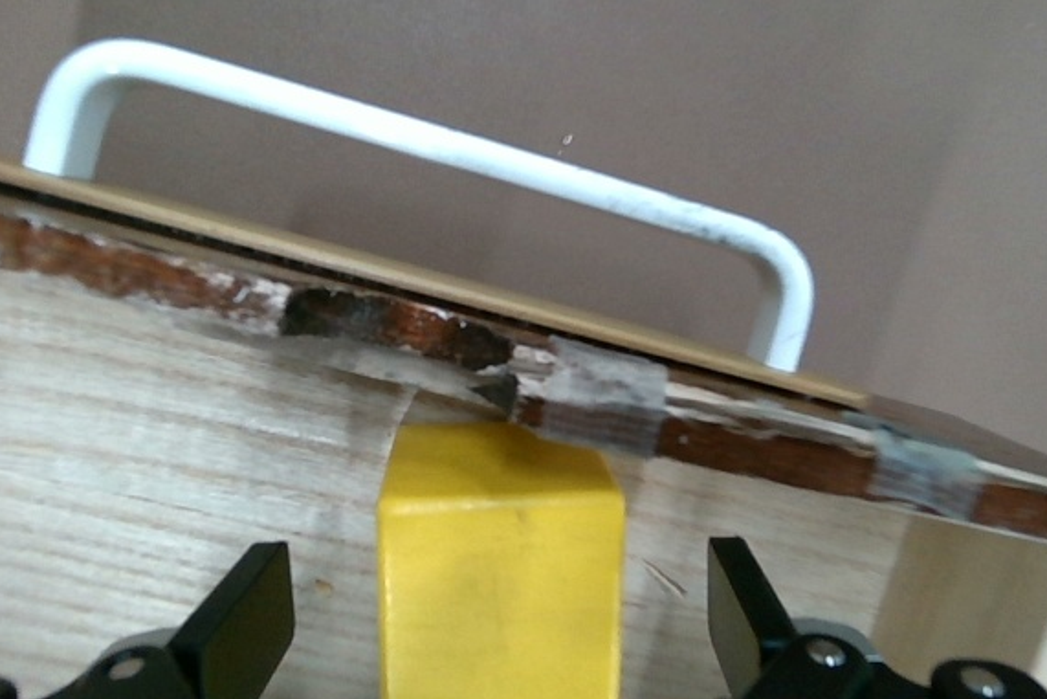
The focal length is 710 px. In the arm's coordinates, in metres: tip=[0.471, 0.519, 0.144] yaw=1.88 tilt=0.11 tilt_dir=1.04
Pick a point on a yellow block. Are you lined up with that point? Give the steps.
Yellow block: at (499, 520)
Going straight down, the gripper lands at: (500, 551)
Error right in the image ≈ 0.000 m
Error up in the image ≈ 0.027 m
Image right, in the arm's axes = (cos(yaw), sin(yaw)) = (cos(1.88), sin(1.88)) = (-0.304, 0.953)
Image up, in the arm's axes = (-sin(yaw), cos(yaw)) = (-0.953, -0.304)
Move = error right × image right + error up × image up = 0.000 × (-0.304, 0.953) + 0.027 × (-0.953, -0.304) = (-0.026, -0.008) m
Goal = tip + move = (0.471, 0.519) + (-0.026, -0.008) = (0.445, 0.511) m
Distance to move = √((-0.026)² + (-0.008)²) = 0.027 m
Lined up (within 0.02 m)? 0.027 ≥ 0.02, so no
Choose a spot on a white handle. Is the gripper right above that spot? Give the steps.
White handle: at (88, 83)
Going straight down, the gripper lands at: (500, 551)
Error right in the image ≈ -0.074 m
Error up in the image ≈ 0.104 m
Image right, in the arm's axes = (cos(yaw), sin(yaw)) = (cos(1.88), sin(1.88)) = (-0.304, 0.953)
Image up, in the arm's axes = (-sin(yaw), cos(yaw)) = (-0.953, -0.304)
Move = error right × image right + error up × image up = -0.074 × (-0.304, 0.953) + 0.104 × (-0.953, -0.304) = (-0.077, -0.102) m
Goal = tip + move = (0.471, 0.519) + (-0.077, -0.102) = (0.394, 0.417) m
Distance to move = √((-0.077)² + (-0.102)²) = 0.128 m
Lined up (within 0.02 m)? 0.128 ≥ 0.02, so no
